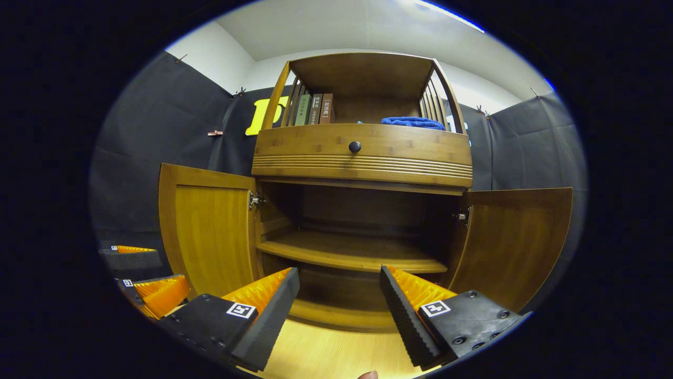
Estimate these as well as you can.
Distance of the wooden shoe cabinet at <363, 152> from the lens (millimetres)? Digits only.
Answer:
352
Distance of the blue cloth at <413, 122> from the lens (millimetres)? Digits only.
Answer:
397
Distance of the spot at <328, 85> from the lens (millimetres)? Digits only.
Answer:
596
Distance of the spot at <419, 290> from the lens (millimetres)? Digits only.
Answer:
91
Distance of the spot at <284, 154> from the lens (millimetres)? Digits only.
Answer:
392
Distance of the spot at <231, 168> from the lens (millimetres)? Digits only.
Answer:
890
